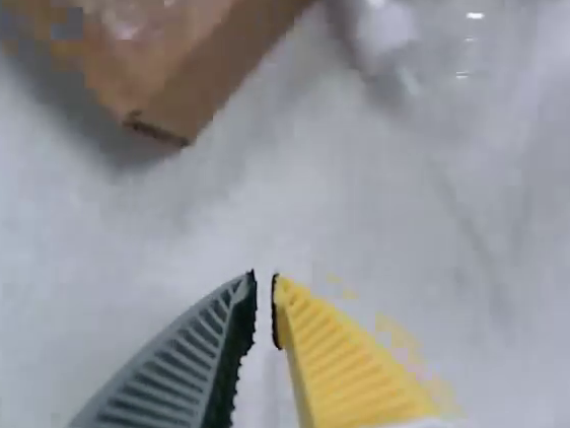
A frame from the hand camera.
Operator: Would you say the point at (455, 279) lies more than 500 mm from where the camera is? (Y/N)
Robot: N
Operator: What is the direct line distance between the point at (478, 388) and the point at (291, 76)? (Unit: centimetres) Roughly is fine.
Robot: 15 cm
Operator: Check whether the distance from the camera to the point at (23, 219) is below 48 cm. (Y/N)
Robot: Y
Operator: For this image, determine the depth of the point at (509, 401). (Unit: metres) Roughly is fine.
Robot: 0.18 m
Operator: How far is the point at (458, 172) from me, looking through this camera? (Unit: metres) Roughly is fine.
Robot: 0.19 m
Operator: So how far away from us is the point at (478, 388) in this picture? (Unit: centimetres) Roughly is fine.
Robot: 18 cm
